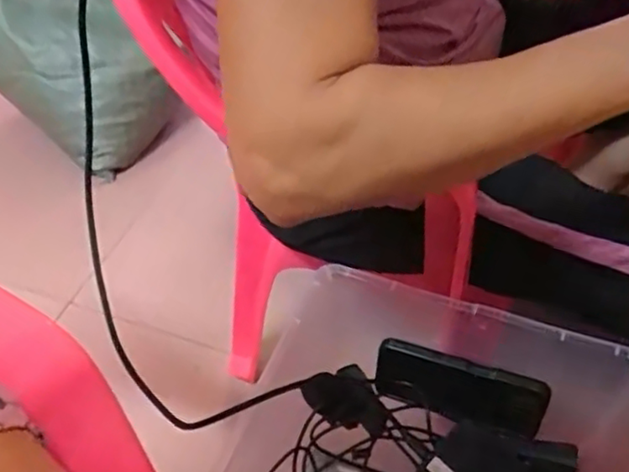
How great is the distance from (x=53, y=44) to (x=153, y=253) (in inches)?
16.19

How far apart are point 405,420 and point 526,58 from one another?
1.266 ft

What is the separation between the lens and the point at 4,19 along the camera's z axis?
1.151 metres

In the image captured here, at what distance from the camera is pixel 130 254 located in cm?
116.0

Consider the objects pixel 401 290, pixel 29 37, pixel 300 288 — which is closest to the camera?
pixel 401 290

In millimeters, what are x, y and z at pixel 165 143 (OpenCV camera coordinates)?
(-267, -168, 1166)

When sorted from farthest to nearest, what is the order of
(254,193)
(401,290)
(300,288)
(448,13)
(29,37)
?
(29,37) > (300,288) > (401,290) > (448,13) > (254,193)

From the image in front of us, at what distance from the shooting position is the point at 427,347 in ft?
1.974

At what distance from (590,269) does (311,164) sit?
0.305 metres

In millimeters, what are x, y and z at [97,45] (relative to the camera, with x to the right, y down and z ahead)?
(-389, -343, 1167)

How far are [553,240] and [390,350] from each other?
0.191m

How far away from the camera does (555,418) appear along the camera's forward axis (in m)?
0.585

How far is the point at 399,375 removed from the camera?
2.048 feet

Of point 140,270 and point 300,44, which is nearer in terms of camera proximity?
point 300,44

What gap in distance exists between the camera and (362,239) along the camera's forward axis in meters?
0.584

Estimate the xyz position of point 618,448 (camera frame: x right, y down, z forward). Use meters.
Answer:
(0.277, 0.194, 0.563)

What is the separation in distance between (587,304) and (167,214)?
2.602 ft

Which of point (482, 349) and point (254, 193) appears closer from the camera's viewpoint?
point (254, 193)

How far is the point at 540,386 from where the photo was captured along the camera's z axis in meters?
0.574

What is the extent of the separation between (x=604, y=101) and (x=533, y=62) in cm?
4.7

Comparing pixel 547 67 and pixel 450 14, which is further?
pixel 450 14

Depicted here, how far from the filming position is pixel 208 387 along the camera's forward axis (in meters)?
0.848

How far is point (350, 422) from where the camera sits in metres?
0.620
